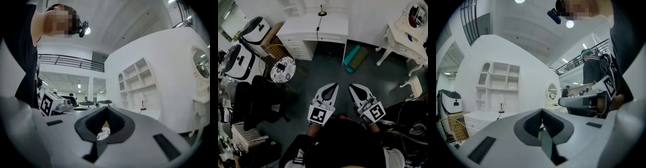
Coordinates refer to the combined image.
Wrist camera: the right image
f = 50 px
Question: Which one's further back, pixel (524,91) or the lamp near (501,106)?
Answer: Pixel (524,91)

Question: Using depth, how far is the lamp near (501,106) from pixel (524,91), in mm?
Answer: 659 mm

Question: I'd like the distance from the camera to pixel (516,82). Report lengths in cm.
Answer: 125.3 cm

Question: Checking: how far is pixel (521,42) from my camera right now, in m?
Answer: 3.421 m

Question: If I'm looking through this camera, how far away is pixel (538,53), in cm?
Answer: 479.8 cm

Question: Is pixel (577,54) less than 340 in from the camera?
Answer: Yes

